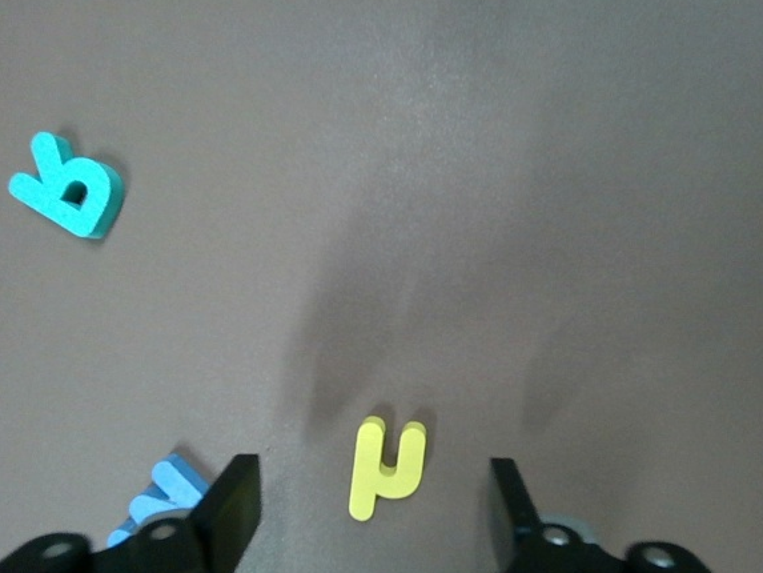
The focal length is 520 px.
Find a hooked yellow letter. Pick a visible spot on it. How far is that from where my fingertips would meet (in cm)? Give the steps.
Where the fingertips would meet: pixel (373, 492), depth ≈ 16.4 cm
Hooked yellow letter: pixel (373, 479), depth ≈ 17.3 cm
Forward = object depth - fingertip depth = 17.3 - 16.4 = 0.9 cm
Right of the fingertips ≈ -0.1 cm
Down from the fingertips ≈ -0.1 cm
Straight-line distance = √(forward² + right² + down²) = √(0.9² + (-0.1)² + (-0.1)²) = 0.9 cm
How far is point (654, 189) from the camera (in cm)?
17.1
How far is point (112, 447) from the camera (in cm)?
18.5
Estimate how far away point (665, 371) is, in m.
0.17
